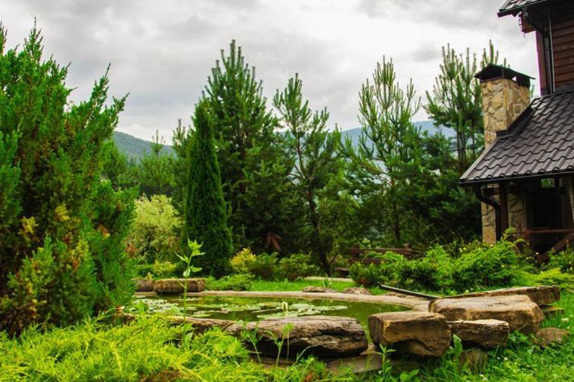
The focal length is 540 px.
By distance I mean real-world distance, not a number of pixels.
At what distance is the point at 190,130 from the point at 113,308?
11.9m

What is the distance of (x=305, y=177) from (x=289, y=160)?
2.38 feet

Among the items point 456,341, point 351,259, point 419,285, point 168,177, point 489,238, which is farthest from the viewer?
point 168,177

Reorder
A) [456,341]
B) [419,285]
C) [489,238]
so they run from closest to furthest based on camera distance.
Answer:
[456,341] < [419,285] < [489,238]

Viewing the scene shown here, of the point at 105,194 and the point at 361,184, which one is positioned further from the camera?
the point at 361,184

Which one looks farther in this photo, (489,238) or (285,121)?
(285,121)

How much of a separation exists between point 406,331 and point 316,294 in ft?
9.86

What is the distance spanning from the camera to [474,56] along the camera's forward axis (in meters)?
14.7

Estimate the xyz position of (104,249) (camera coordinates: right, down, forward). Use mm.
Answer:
(-1003, 324, 2968)

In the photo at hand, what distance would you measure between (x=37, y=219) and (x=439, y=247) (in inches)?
304

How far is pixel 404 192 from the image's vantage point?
14468 mm

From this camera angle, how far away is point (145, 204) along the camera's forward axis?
59.0ft

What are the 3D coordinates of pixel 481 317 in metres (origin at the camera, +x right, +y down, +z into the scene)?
(1.64, 1.07, 4.46)

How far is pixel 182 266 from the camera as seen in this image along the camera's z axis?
11221 millimetres

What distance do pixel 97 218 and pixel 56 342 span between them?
1.00m

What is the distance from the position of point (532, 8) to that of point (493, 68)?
1.67 m

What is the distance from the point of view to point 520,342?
4.26 m

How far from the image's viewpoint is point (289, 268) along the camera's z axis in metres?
10.7

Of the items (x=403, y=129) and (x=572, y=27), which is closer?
(x=572, y=27)

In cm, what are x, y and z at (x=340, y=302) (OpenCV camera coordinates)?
(61, 129, 611)

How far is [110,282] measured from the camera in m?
2.94

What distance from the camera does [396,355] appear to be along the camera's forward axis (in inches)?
150

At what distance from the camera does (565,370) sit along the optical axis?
12.3 feet
